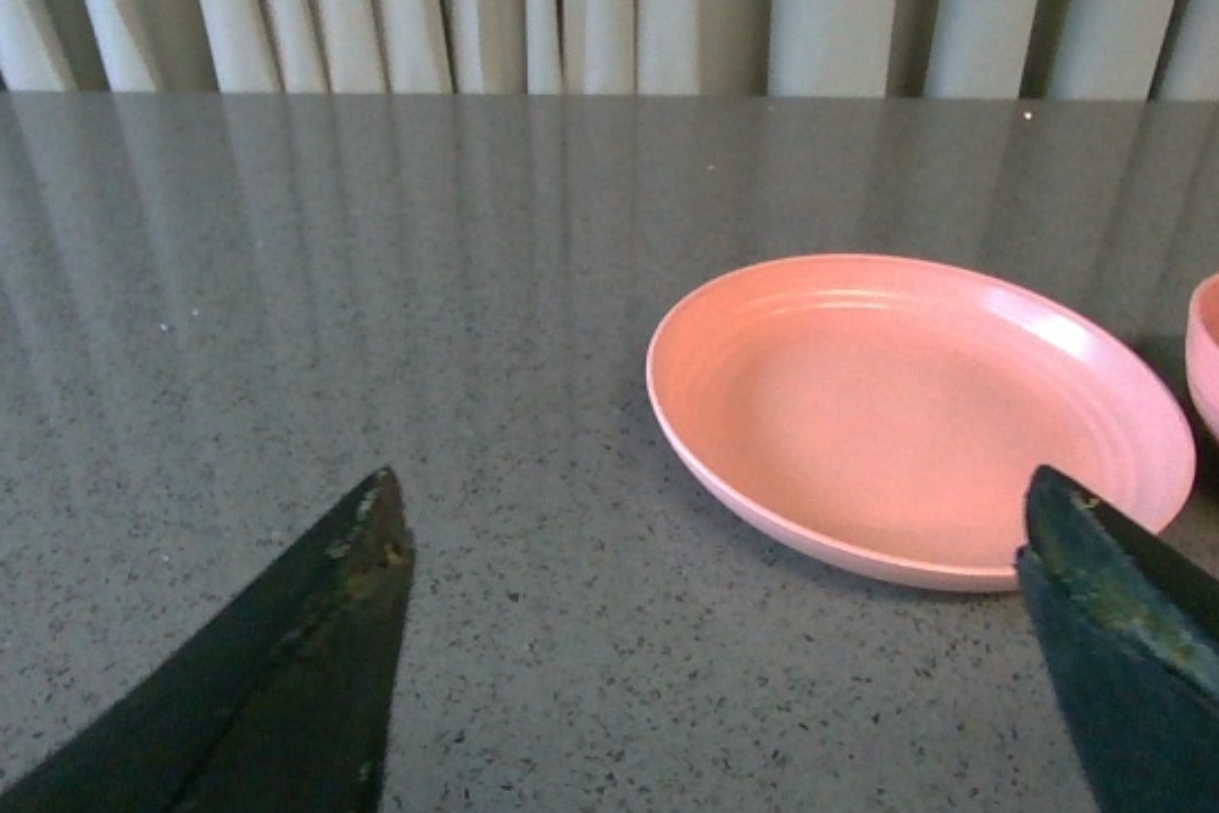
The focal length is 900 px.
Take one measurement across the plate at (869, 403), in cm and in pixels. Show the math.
Actual size: about 18.8 cm
Opposite edges: (647, 355), (1187, 490)
Apparent size = sqrt((1187 - 647)^2 + (490 - 355)^2) = 557 px
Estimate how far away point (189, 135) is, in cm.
64.8
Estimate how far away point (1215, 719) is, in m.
0.07
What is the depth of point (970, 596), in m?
0.28
